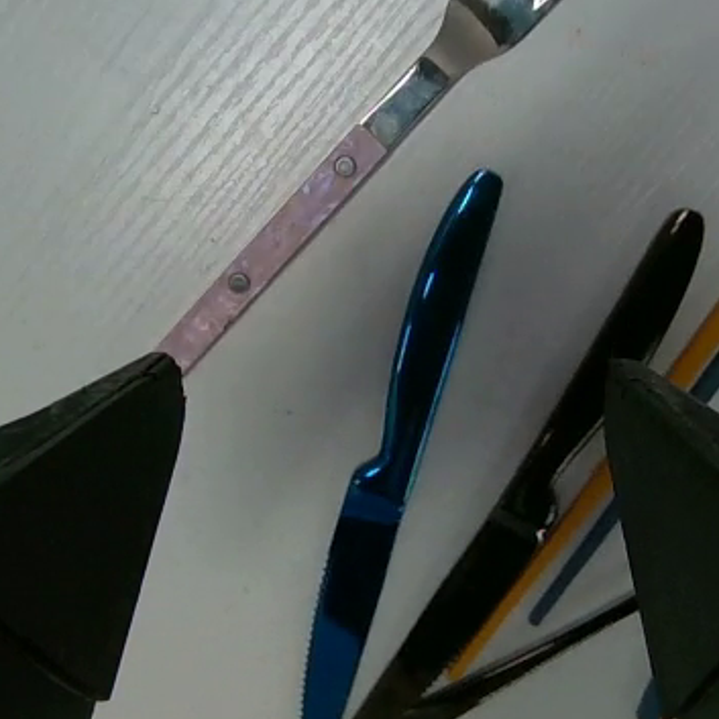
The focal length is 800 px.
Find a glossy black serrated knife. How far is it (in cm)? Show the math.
Location: (522, 516)
Edges: (512, 479), (557, 507)
Size in pixels = √((557 − 512)² + (507 − 479)²) = 53 px
Real size ≈ 1.7 cm
Distance = focal length × real size ÷ size in pixels = 800 × 1.7 ÷ 53 = 25.7 cm
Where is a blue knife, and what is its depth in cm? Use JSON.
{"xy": [445, 282], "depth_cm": 23.8}
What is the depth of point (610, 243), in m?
0.238
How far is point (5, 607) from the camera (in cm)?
8.8
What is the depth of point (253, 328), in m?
0.245
